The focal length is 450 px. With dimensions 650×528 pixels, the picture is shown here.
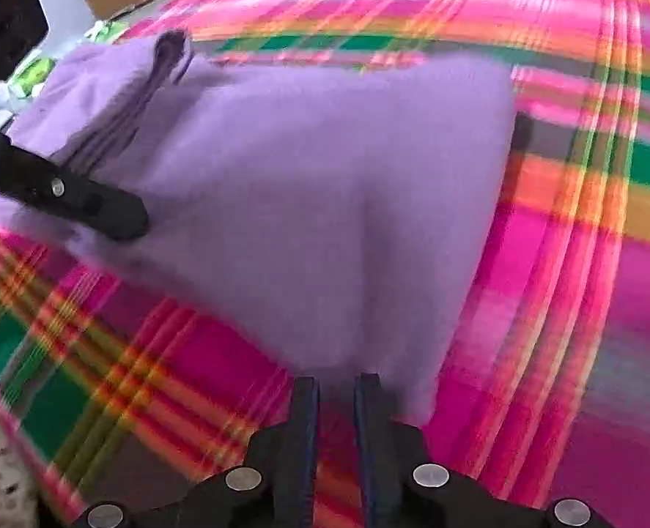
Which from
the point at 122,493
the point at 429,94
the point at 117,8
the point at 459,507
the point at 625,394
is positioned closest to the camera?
the point at 459,507

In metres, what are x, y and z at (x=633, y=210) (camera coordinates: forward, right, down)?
(0.140, 0.115, -0.020)

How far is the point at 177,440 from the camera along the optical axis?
137 millimetres

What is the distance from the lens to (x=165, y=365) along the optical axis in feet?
0.515

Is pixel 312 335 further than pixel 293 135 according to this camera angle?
No

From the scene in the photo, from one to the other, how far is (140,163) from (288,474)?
197 millimetres

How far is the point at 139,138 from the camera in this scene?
9.50 inches

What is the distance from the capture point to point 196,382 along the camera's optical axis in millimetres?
149

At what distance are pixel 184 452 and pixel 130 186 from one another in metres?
0.142

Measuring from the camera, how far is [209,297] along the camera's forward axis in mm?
164

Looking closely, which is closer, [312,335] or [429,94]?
[312,335]

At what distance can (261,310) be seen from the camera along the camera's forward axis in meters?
0.153

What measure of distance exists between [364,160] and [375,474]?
116mm

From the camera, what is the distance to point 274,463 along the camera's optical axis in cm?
8.5

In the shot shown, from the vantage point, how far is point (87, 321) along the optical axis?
18.3 centimetres

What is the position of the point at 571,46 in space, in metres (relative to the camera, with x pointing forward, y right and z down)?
(0.215, 0.145, -0.130)

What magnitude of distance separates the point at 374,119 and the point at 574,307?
4.11 inches

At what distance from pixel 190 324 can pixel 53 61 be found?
4.118 feet

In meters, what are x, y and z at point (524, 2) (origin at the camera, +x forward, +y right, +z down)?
(0.264, 0.142, -0.190)

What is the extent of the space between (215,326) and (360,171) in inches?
3.05

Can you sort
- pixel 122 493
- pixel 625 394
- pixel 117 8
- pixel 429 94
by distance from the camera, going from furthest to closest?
pixel 117 8, pixel 429 94, pixel 122 493, pixel 625 394

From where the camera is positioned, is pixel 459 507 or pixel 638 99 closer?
pixel 459 507

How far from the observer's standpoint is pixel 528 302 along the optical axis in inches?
5.22
